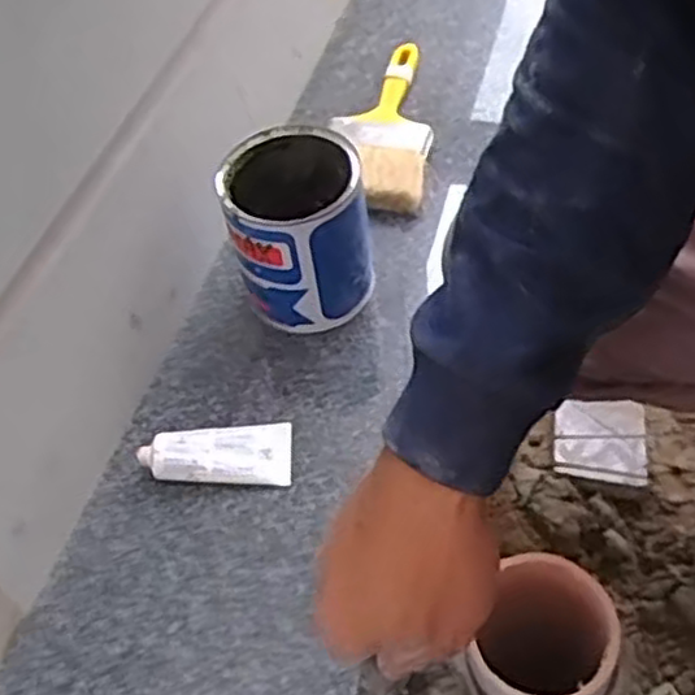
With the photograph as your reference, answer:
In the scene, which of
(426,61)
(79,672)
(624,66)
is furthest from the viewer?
(426,61)

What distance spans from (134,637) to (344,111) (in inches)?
19.82

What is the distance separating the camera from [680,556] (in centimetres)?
62.7

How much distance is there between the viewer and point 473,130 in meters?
0.769

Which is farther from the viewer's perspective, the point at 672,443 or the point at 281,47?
the point at 281,47

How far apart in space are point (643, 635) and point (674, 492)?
115 millimetres

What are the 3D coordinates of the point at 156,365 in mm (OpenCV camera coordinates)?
(-144, 13, 649)

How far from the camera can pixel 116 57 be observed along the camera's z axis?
21.03 inches

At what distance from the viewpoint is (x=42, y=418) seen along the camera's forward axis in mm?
537

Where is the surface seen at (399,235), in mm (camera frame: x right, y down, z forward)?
(44, -94, 708)

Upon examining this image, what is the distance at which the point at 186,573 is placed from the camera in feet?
1.813

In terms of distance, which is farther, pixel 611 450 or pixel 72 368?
pixel 611 450

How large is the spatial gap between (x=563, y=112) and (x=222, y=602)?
367mm

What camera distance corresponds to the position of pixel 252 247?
58.5 cm

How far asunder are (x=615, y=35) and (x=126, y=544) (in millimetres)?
433

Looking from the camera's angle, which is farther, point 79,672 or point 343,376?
point 343,376

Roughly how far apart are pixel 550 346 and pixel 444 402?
0.148 feet

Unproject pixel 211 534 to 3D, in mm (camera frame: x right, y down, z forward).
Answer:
(-88, 120, 566)

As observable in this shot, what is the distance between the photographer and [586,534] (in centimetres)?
62.6

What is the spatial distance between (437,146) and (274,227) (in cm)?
25.8

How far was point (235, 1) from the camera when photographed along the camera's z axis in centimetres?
66.4

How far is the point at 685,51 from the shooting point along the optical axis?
0.982 ft

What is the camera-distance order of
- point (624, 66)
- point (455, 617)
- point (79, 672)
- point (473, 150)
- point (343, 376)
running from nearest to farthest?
point (624, 66), point (455, 617), point (79, 672), point (343, 376), point (473, 150)
